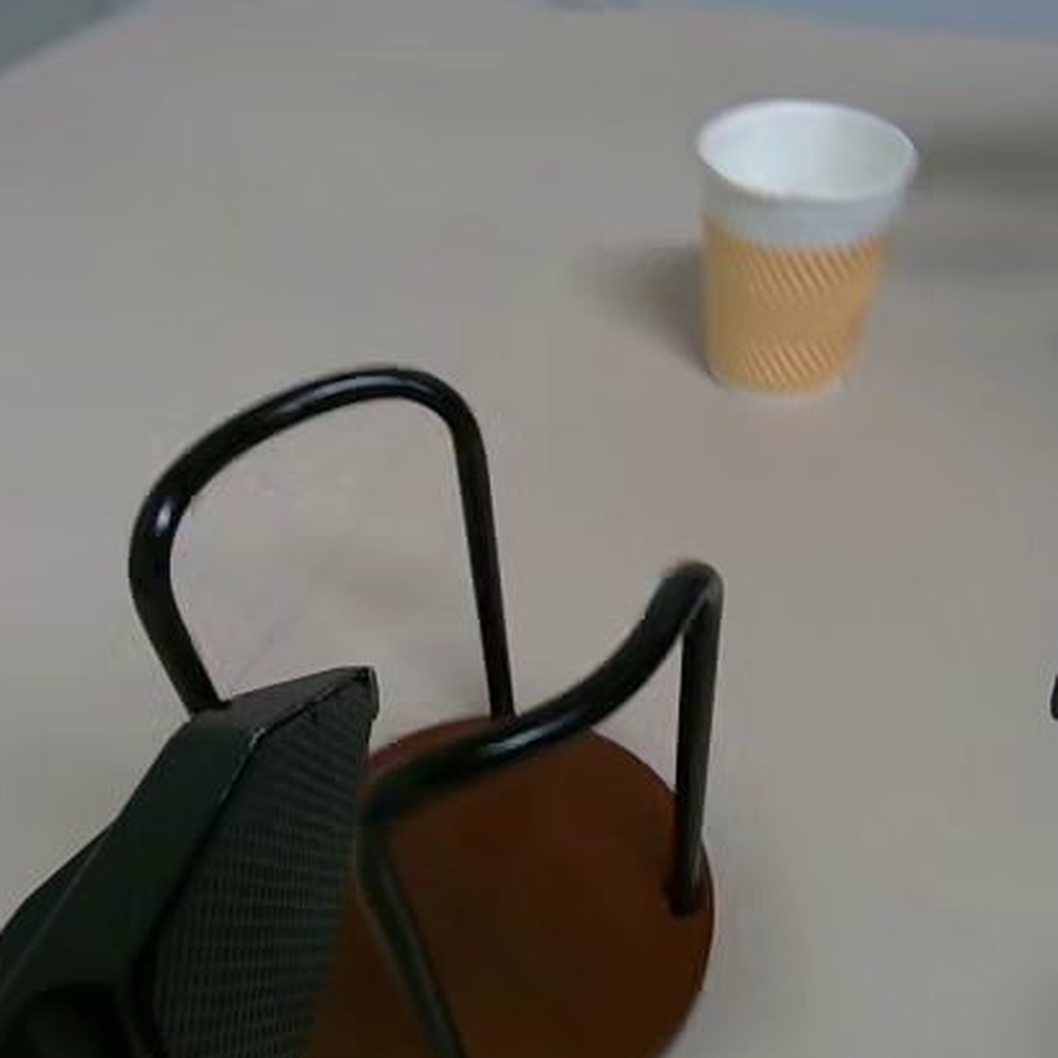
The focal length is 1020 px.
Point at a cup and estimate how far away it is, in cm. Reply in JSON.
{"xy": [785, 218], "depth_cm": 31.6}
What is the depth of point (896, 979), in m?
0.227
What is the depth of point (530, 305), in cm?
41.6
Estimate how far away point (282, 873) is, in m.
0.078
